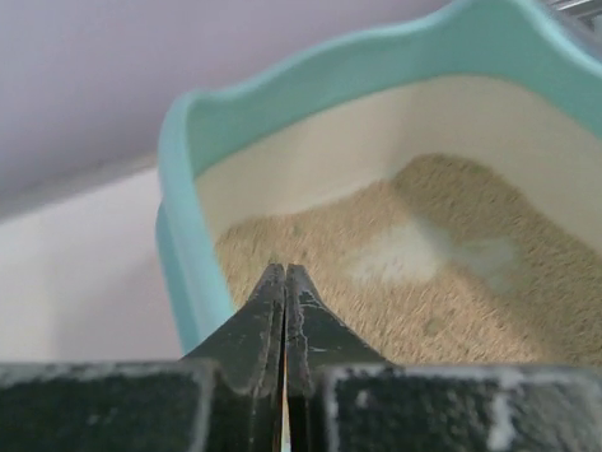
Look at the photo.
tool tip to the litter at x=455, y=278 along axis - 5.2 inches
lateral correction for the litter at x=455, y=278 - right
